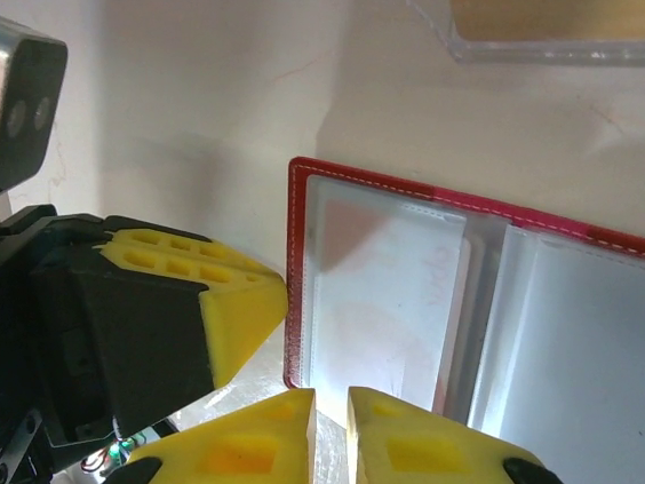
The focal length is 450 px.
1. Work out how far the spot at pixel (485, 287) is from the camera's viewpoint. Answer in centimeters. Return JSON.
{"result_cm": 12.0}
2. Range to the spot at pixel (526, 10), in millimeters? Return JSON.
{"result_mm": 106}
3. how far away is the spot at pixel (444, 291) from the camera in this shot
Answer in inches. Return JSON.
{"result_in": 5.0}
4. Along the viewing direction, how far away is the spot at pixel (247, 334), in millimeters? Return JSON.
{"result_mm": 149}
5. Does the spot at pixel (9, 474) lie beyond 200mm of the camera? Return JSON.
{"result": false}
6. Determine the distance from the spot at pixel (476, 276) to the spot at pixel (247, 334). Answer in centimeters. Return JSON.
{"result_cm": 7.5}
